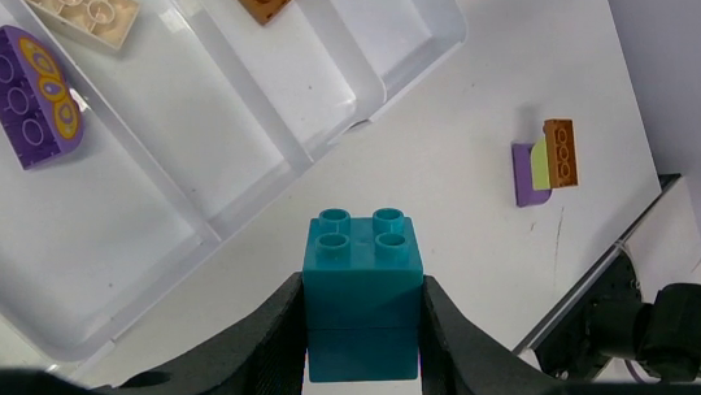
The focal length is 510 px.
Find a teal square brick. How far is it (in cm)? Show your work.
Position in the image: (362, 252)
Edge pixels: (361, 218), (365, 381)
Span in pixels = sqrt((365 - 361)**2 + (381 - 218)**2) = 163 px
Real span ~ 4.9 cm
Distance = focal length * real span / span in pixels = 510 * 4.9 / 163 = 15.3 cm
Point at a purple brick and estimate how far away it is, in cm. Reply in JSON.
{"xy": [30, 96], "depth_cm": 24.3}
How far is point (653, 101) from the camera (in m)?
0.681
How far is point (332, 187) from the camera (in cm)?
38.2
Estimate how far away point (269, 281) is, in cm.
35.1
